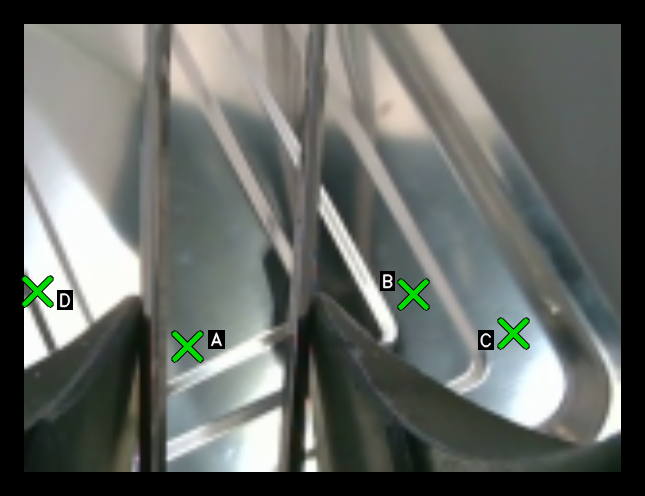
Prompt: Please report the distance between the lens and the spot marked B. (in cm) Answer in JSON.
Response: {"estimate_cm": 22.7}

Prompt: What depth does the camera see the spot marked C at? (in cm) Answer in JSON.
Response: {"estimate_cm": 22.2}

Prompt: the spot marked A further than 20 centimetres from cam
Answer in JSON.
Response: {"estimate": true}

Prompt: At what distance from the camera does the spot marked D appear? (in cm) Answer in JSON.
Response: {"estimate_cm": 24.8}

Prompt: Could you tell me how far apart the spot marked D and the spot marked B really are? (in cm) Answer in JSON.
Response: {"estimate_cm": 15.3}

